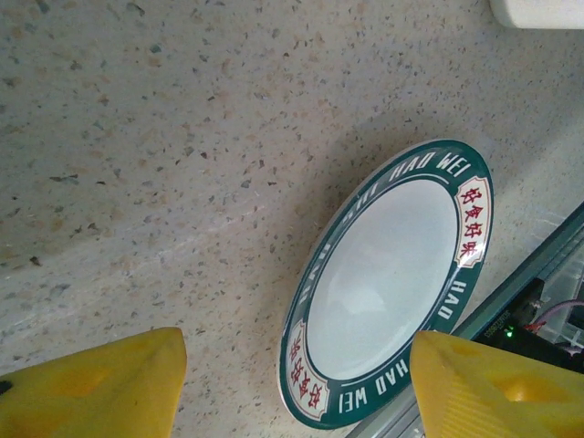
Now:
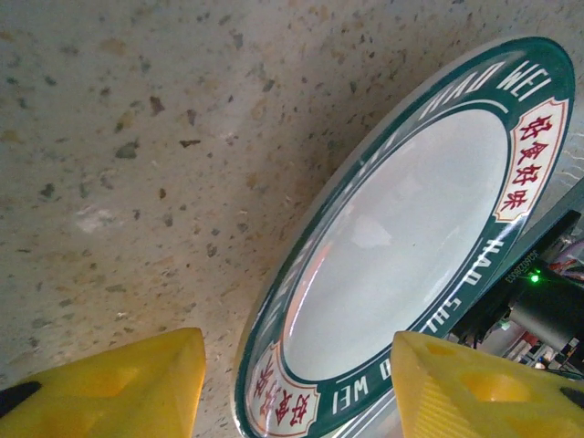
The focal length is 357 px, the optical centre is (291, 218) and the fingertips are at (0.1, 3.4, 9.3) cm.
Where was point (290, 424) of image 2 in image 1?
[308, 405]
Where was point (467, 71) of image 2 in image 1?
[413, 155]
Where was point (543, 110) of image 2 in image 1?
[472, 184]
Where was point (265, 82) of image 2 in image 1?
[308, 157]
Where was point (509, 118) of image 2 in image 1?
[451, 187]
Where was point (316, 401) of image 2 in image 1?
[326, 395]
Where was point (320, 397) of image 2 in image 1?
[329, 393]
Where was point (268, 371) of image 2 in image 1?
[297, 345]
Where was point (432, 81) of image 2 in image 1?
[393, 158]
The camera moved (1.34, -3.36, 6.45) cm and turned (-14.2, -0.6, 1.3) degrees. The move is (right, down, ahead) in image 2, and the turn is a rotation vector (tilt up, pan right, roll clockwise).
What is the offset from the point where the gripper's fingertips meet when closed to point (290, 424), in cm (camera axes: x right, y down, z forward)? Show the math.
In image 1: (308, 405)
Lens distortion: small
Corrected for the turn = (308, 405) rotated by (14.2, 0.6, -1.3) degrees = (313, 303)
Parallax in y = 303 - 424 = -121 px
Pixels from centre = 303 - 218 = 85 px
Depth = (focal length * move down - pixels from centre * move ahead) / parallax = (357 * (-3.36) - 85 * 6.45) / (-121) = (-1199.52 - 548.25) / (-121) = -1747.77 / (-121) = 14.4 cm
Right of the camera = (x - centre x) * depth / focal length = (290 - 291) * 14.4 / 357 = 0.0 cm
Down from the camera = (y - centre y) * depth / focal length = (424 - 218) * 14.4 / 357 = 8.3 cm
Offset = (right, down, depth) - fingertips = (0.0, 8.3, 14.4) - (0.1, 3.4, 9.3) = (-0.1, 4.9, 5.1) cm
Would the fingertips close on that exact spot? no
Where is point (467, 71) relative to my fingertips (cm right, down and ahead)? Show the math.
In image 1: (413, 155)
Lens distortion: small
Corrected for the turn = (413, 155) rotated by (14.2, 0.6, -1.3) degrees = (425, 54)
Parallax in x = 425 - 467 = -42 px
Pixels from centre = 425 - 291 = 134 px
Depth = (focal length * move right - pixels from centre * move ahead) / parallax = (357 * 1.34 - 134 * 6.45) / (-42) = (478.38 - 864.3) / (-42) = -385.92 / (-42) = 9.2 cm
Right of the camera = (x - centre x) * depth / focal length = (467 - 291) * 9.2 / 357 = 4.5 cm
Down from the camera = (y - centre y) * depth / focal length = (71 - 218) * 9.2 / 357 = -3.8 cm
Offset = (right, down, depth) - fingertips = (4.5, -3.8, 9.2) - (0.1, 3.4, 9.3) = (4.4, -7.2, -0.1) cm
Would the fingertips close on that exact spot? no
